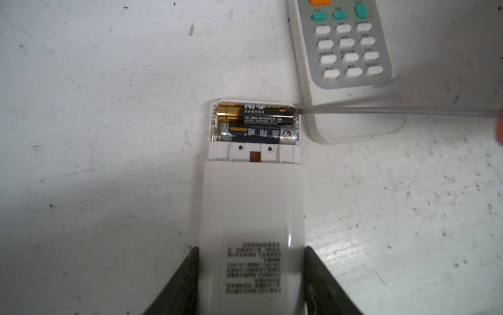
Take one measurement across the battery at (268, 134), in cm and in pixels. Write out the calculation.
Actual span ≈ 4.5 cm
Endpoints: (218, 131), (297, 136)
Span in the image = √((297 - 218)² + (136 - 131)²) = 79 px
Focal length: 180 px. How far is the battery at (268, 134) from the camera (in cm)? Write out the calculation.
Distance = focal length × actual span / span in the image = 180 × 4.5 / 79 = 10.3 cm
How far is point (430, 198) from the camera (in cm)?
11.1
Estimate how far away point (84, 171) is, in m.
0.101
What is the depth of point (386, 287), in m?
0.102
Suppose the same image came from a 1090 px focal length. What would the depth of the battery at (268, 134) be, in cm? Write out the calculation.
Distance = focal length × actual span / span in the image = 1090 × 4.5 / 79 = 62.1 cm
